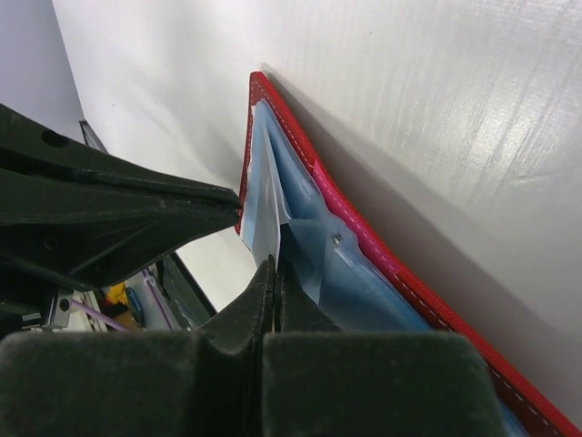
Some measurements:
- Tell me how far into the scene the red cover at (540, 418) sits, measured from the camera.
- 8.1 cm
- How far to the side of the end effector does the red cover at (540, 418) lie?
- 6.2 cm to the right
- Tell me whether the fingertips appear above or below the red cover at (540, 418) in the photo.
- above
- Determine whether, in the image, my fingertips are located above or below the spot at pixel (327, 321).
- above
